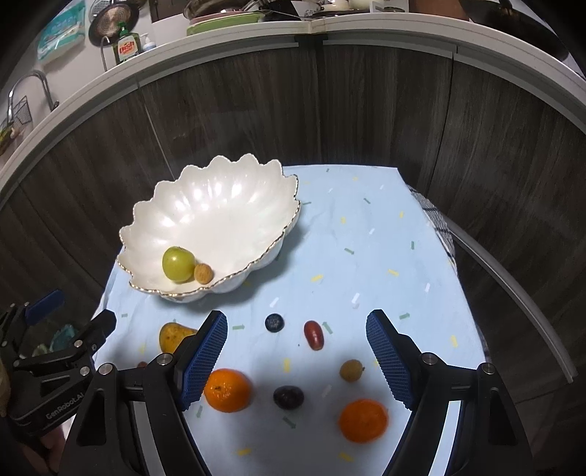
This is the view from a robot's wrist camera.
How do the surface at [418, 136] and the surface at [199, 382] compare, which is closer to the camera?
A) the surface at [418, 136]
B) the surface at [199, 382]
Answer: B
What's the straight distance from the surface at [418, 136] over to the surface at [307, 324]?
A) 163 mm
B) 614 mm
C) 395 mm
D) 253 mm
Answer: C
Looking at this photo, what's the depth of the surface at [370, 185]?
A) 386 mm
B) 178 mm
C) 1828 mm
D) 840 mm
Answer: A
Need depth of the surface at [236, 109] from the camera.
A) 452 mm
B) 701 mm
C) 1087 mm
D) 291 mm
Answer: A
